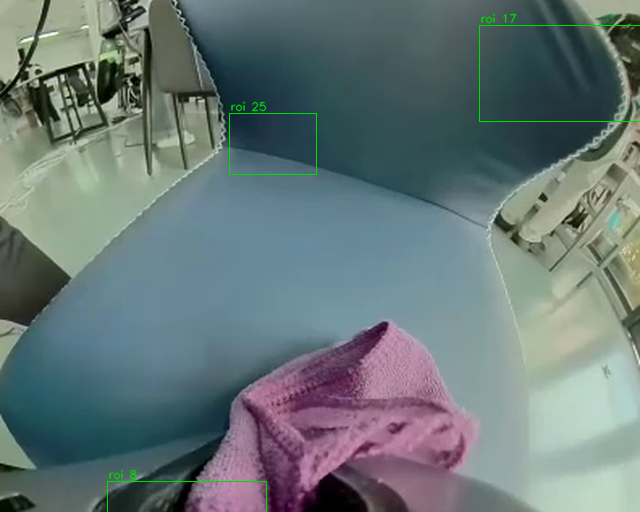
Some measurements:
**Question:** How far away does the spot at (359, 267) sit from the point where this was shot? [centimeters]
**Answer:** 20.4 centimeters or so.

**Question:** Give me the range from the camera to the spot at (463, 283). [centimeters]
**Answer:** 22.2 centimeters or so.

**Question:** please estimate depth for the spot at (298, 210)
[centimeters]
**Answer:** Depth: 24.2 centimeters.

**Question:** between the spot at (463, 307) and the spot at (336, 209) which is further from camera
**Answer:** The spot at (336, 209) lies farther out.

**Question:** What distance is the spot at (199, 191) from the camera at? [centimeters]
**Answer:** It's 24.0 centimeters away.

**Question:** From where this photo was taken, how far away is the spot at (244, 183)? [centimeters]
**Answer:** 26.2 centimeters.

